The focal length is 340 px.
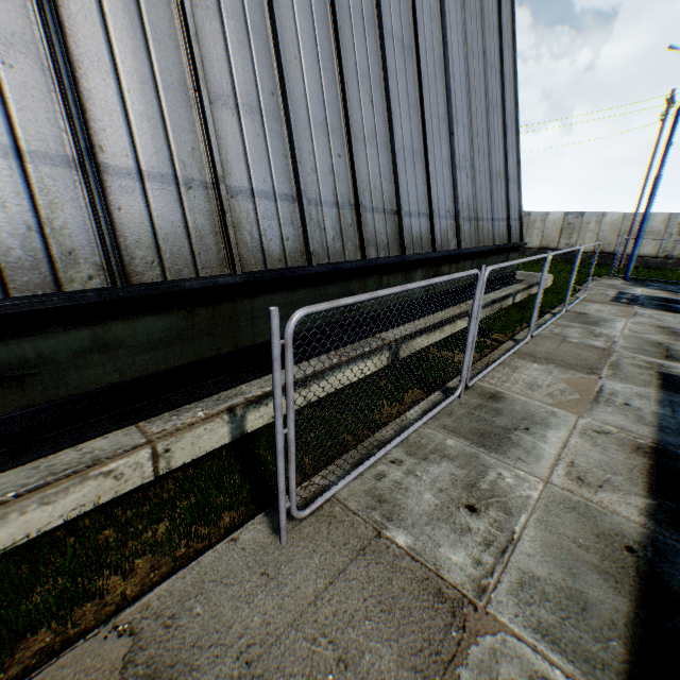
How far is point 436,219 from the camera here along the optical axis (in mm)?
8906

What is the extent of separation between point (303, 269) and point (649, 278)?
20934mm

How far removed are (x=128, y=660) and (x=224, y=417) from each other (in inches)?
93.0

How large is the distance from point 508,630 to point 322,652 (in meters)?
1.37

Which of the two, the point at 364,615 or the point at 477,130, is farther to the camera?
the point at 477,130

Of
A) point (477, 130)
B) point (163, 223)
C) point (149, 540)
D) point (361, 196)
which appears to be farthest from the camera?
point (477, 130)

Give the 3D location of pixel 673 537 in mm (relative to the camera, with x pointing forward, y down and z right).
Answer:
(3303, 1915, 3236)

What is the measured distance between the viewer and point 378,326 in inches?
298

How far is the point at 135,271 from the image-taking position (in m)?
3.96

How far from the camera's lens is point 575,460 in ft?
14.2

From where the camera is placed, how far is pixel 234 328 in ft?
16.5

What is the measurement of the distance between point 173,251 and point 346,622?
422cm

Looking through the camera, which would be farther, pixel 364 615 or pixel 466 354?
pixel 466 354

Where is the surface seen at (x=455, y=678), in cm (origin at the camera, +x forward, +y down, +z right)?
(224, 223, 76)

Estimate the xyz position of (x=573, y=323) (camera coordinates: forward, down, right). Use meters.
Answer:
(10.17, -0.49, 6.98)

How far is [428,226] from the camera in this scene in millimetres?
8648

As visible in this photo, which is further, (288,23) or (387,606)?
(288,23)

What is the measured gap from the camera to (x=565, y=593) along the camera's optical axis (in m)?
2.77

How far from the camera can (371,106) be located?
688cm

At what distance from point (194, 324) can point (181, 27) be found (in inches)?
146

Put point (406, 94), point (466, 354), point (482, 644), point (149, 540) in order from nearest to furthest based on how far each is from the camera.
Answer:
1. point (482, 644)
2. point (149, 540)
3. point (466, 354)
4. point (406, 94)

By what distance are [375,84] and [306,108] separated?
7.43 feet

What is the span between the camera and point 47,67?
11.0 feet
